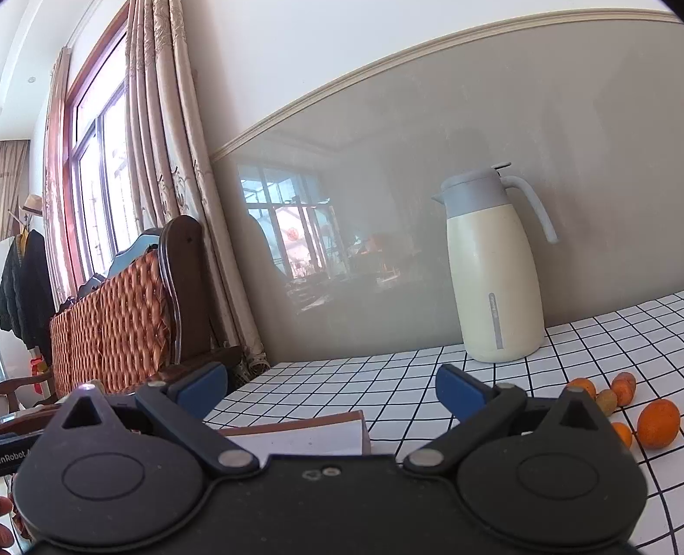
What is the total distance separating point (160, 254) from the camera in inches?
25.68

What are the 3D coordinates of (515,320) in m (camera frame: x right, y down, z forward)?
(0.233, 0.056, 0.387)

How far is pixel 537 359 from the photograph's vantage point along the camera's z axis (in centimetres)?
37.4

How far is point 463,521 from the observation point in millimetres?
39

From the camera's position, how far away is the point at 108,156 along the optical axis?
127.1 cm

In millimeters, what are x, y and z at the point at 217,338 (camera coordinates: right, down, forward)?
(-304, 147, 742)

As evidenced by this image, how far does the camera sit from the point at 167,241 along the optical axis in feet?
2.12

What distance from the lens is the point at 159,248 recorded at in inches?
25.84

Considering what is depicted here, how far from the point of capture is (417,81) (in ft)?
1.71

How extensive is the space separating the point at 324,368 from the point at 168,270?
40.1cm

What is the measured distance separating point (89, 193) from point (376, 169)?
1.94 meters

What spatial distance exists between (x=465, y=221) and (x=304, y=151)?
390 millimetres

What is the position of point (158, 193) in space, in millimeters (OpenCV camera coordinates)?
(-501, -237, 771)

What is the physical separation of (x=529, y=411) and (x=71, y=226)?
2276 millimetres

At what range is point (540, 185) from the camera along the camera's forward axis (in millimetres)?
461

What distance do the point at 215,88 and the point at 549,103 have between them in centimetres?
82.4

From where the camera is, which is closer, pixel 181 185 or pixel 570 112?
pixel 570 112

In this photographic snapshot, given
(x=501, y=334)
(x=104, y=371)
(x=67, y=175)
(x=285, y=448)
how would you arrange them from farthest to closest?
(x=67, y=175) > (x=104, y=371) > (x=501, y=334) > (x=285, y=448)

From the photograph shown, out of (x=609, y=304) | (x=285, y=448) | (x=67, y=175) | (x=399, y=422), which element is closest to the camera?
(x=285, y=448)

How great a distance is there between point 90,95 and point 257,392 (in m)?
2.22

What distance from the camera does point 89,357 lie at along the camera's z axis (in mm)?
896

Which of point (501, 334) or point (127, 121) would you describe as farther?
point (127, 121)
